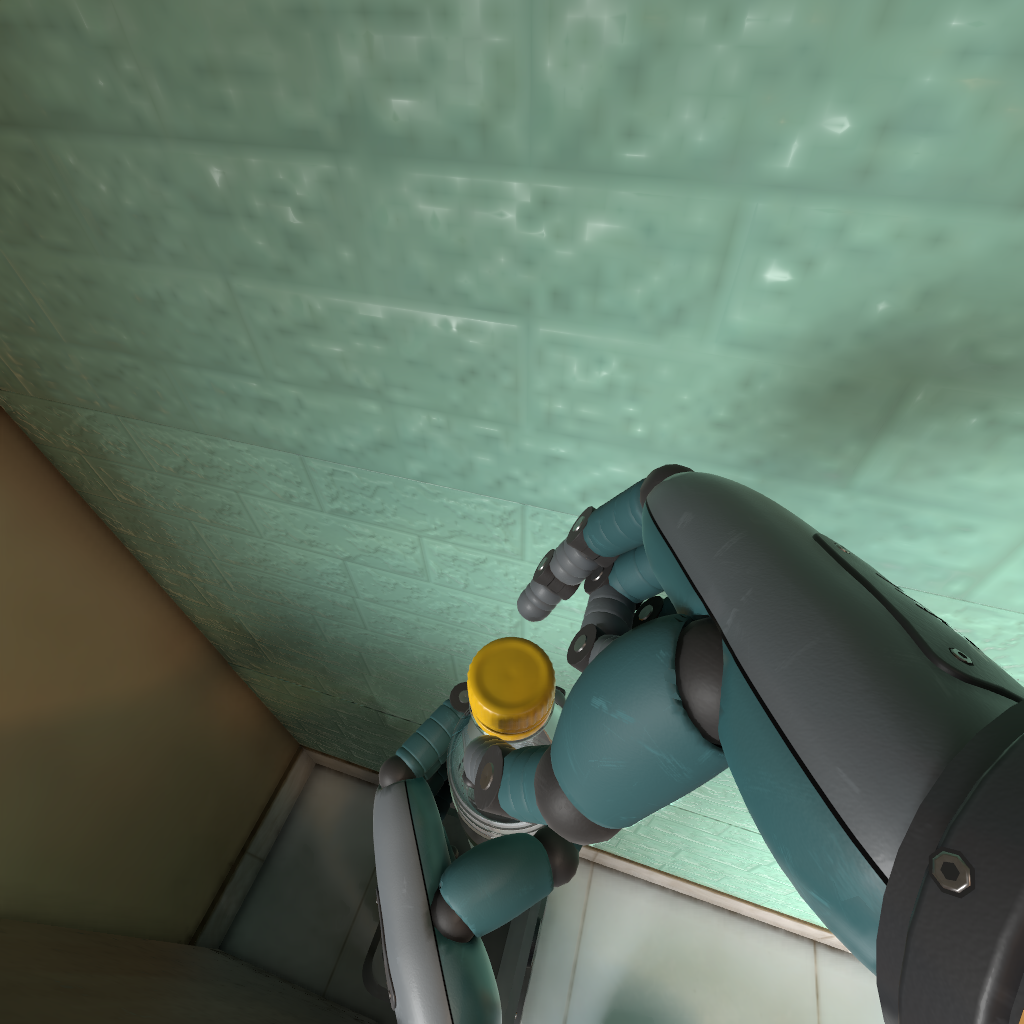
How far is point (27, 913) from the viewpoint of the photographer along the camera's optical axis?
739 millimetres

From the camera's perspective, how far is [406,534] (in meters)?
0.520

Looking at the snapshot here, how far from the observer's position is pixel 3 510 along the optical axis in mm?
604

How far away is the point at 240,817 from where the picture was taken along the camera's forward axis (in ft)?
3.876

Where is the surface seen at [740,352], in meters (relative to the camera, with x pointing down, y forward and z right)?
(-0.087, 0.290, 0.125)

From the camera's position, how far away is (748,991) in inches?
44.47

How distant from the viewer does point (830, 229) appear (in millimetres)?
238

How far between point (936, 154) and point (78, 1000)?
89.7 centimetres

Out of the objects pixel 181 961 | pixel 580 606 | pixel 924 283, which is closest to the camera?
pixel 924 283

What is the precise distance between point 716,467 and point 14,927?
0.996 metres

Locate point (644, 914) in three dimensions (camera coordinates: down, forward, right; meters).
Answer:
(0.923, 1.219, 0.304)

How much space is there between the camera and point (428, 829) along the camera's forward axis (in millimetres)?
224

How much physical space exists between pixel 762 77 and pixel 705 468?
0.671 ft

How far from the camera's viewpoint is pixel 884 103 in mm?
204

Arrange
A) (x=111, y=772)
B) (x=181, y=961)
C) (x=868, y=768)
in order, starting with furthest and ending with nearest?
(x=181, y=961) > (x=111, y=772) > (x=868, y=768)

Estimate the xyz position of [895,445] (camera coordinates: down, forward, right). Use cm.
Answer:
(-3.8, 30.2, 21.7)

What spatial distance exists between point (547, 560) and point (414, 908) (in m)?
0.145

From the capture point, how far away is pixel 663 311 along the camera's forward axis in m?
0.287

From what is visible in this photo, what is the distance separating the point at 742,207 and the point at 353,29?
0.630ft

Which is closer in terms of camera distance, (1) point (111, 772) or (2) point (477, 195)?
(2) point (477, 195)

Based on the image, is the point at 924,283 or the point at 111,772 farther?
the point at 111,772

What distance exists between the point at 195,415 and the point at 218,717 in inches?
31.21

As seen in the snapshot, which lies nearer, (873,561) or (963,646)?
(963,646)
